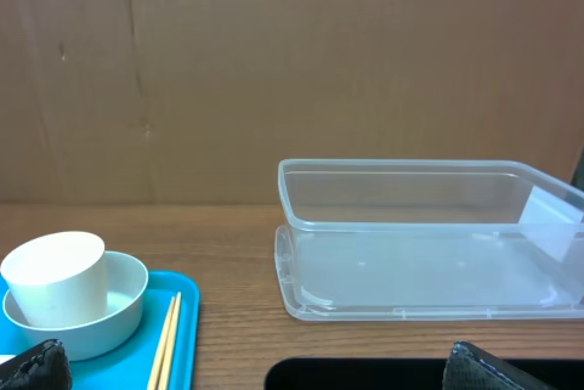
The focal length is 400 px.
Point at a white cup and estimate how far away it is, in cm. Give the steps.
Position in the image: (52, 269)
Edge pixels: (50, 235), (57, 327)
Span in the image = sqrt((57 - 50)^2 + (327 - 235)^2) = 92 px
Physical span: about 7.9 cm
Depth = focal length * physical span / span in the image = 400 * 7.9 / 92 = 34.3 cm
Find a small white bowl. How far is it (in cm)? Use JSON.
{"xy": [90, 339], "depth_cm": 32.0}
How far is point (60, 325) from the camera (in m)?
0.313
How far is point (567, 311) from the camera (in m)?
0.388
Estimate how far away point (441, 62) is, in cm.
54.8
